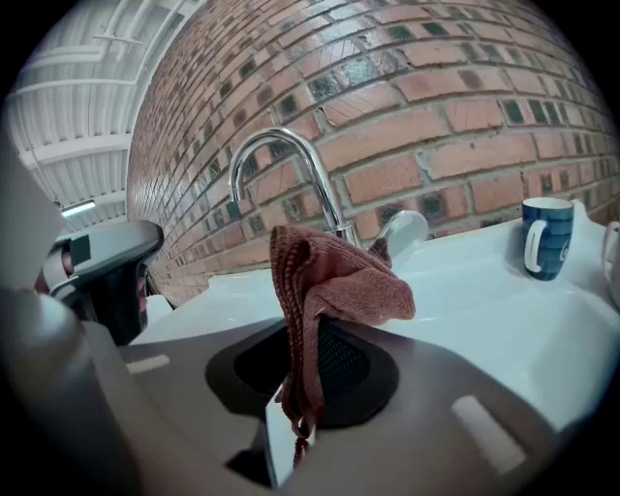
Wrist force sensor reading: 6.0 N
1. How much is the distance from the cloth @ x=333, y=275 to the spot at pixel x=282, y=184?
0.224 m
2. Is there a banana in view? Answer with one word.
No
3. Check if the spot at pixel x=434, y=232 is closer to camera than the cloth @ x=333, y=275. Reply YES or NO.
NO.
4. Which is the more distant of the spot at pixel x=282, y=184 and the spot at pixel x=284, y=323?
The spot at pixel x=282, y=184, I'd say.
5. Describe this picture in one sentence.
A gripper holds a reddish-brown cloth over a white sink with a curved chrome faucet, in front of a brick wall with mugs off to the right.
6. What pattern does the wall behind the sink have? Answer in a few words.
Rows of bricks with mortar lines
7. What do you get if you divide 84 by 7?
Dividing 84 by 7 gives 12.
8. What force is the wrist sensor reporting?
The wrist sensor is reporting 6.0 N.
